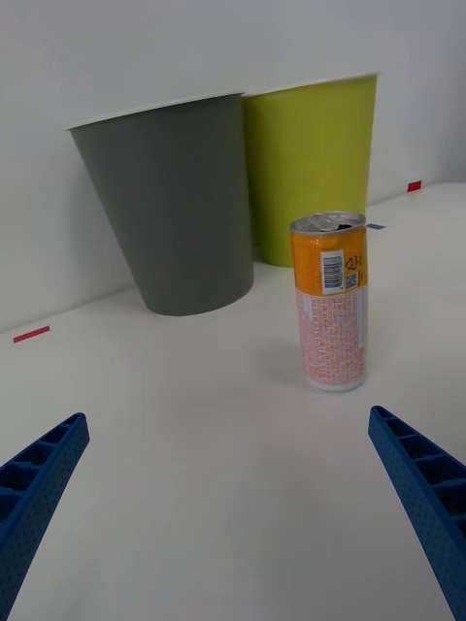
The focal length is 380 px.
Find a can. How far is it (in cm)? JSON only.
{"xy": [331, 302], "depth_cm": 26.5}
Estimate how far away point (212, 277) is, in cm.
45.4
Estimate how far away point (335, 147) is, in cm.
46.2
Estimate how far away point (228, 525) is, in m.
0.215
